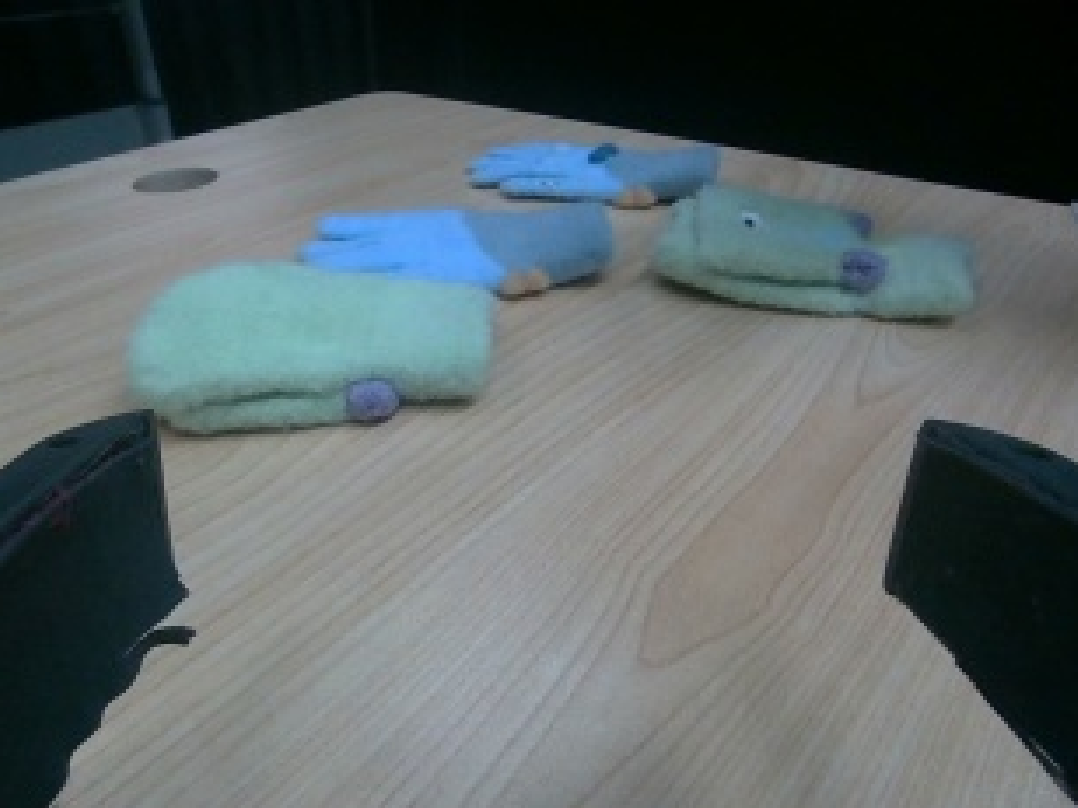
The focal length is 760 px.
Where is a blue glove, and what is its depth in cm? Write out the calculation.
Position in the image: (505, 253)
Opposite edges: (302, 258), (610, 248)
Size in pixels = √((610 - 302)² + (258 - 248)²) = 308 px
Actual size ≈ 13.0 cm
Distance = focal length · actual size / size in pixels = 760 · 13.0 / 308 = 32.1 cm
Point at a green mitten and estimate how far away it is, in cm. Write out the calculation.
Position in the image: (274, 344)
Opposite edges: (131, 348), (488, 348)
Size in pixels = 488 - 131 = 357 px
Actual size ≈ 10.7 cm
Distance = focal length · actual size / size in pixels = 760 · 10.7 / 357 = 22.8 cm
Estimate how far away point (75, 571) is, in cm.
7.3
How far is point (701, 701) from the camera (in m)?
0.15
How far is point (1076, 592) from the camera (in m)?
0.07
